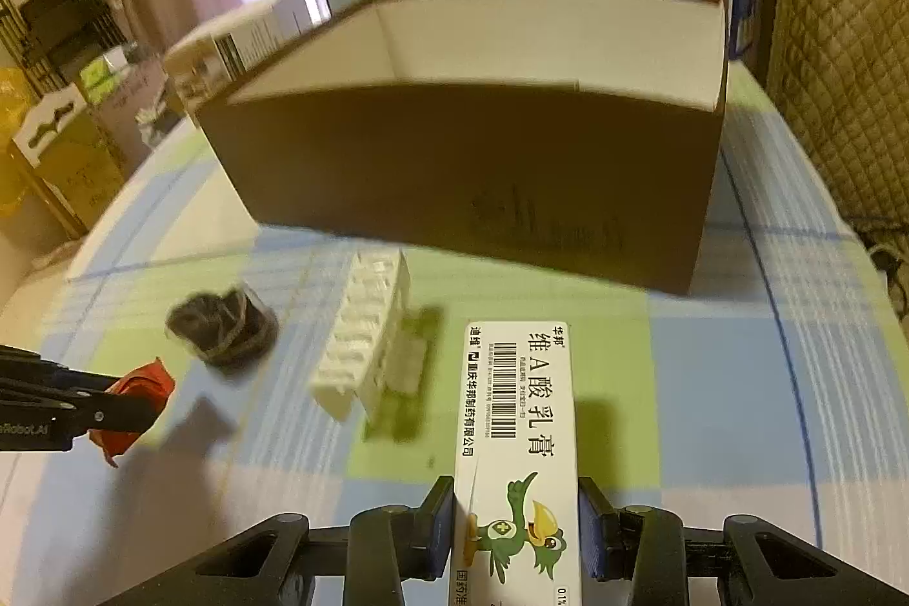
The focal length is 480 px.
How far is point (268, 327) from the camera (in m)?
0.277
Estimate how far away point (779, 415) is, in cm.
21.3
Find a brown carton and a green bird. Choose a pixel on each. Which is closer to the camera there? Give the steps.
Brown carton: at (542, 122), depth ≈ 19.5 cm
Green bird: at (503, 539), depth ≈ 12.3 cm
Comparison: 12.3 < 19.5
Closer: green bird
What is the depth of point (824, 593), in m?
0.058
